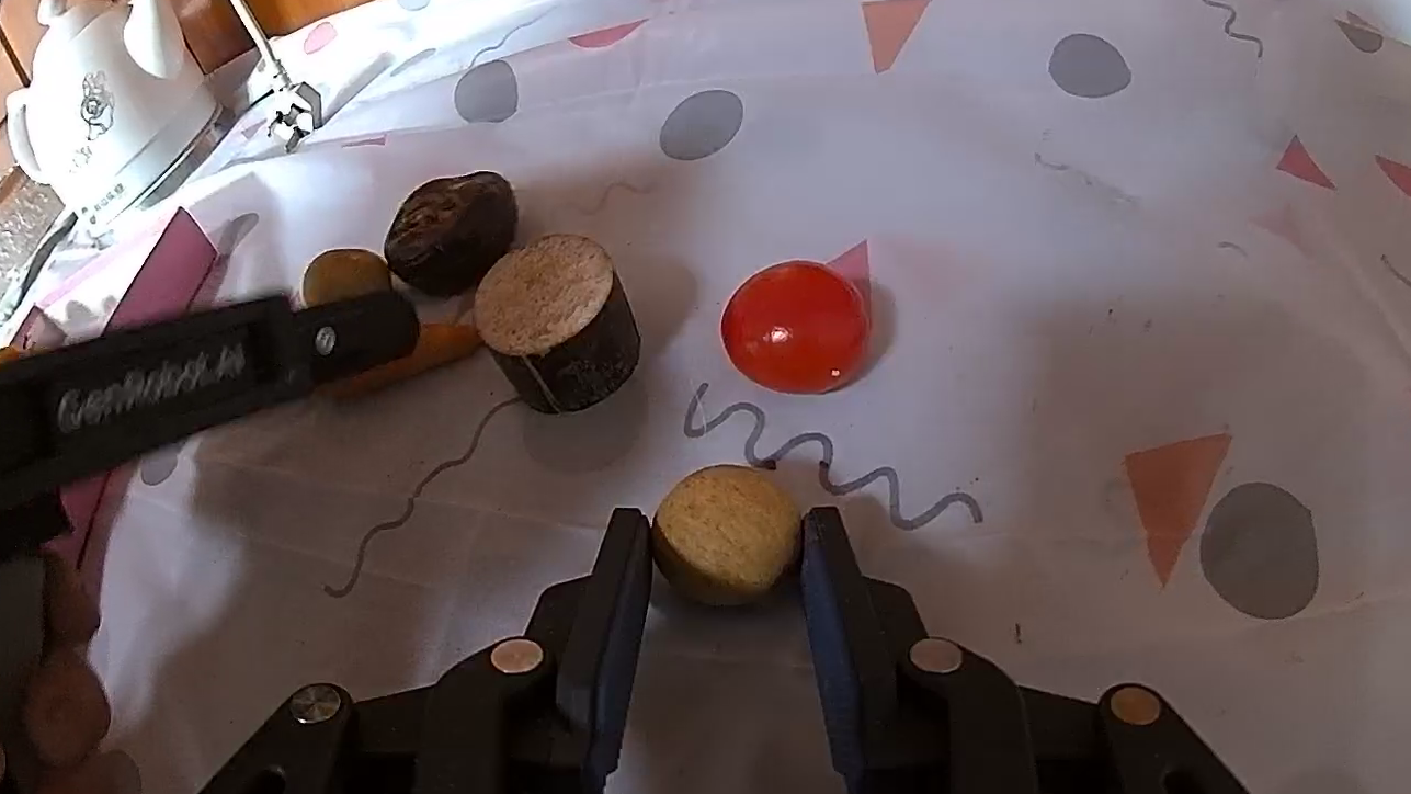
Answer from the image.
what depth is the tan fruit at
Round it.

roughly 11 cm

